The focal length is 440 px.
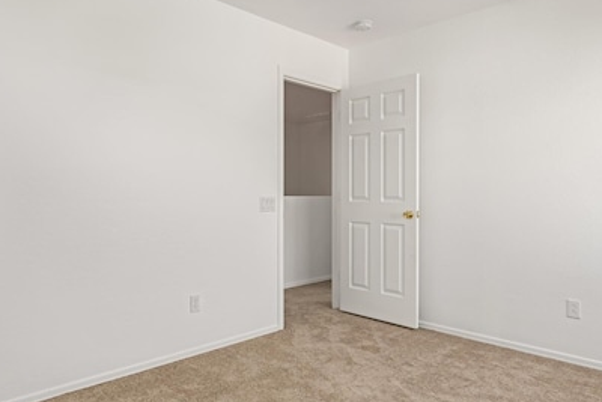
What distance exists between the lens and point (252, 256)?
354cm

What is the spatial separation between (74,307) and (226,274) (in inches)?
40.2

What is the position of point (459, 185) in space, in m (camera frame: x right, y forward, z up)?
(1.28, 3.44, 0.12)

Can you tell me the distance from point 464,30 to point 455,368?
8.29 ft

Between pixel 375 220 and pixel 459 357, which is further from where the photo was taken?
pixel 375 220

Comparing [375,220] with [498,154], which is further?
[375,220]

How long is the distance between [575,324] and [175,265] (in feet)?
8.99

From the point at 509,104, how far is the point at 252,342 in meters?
2.63

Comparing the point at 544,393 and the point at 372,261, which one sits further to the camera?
the point at 372,261

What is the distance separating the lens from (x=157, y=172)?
120 inches

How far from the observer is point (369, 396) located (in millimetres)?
2433

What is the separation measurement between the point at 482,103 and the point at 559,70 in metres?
0.57

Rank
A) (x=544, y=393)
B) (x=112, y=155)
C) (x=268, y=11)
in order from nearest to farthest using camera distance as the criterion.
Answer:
1. (x=544, y=393)
2. (x=112, y=155)
3. (x=268, y=11)

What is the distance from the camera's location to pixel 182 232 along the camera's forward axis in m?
3.16

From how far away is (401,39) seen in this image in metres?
3.85

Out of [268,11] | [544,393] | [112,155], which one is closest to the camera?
[544,393]

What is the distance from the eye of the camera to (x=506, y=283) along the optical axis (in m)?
3.16

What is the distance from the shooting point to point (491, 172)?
3255 mm

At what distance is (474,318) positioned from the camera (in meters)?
3.35

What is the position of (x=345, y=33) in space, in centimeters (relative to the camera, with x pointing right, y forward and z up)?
(40, 387, 147)

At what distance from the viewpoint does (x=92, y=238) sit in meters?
2.78

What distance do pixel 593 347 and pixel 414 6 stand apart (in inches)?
107

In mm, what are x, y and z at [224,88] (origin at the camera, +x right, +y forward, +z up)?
(-552, 3378, 843)
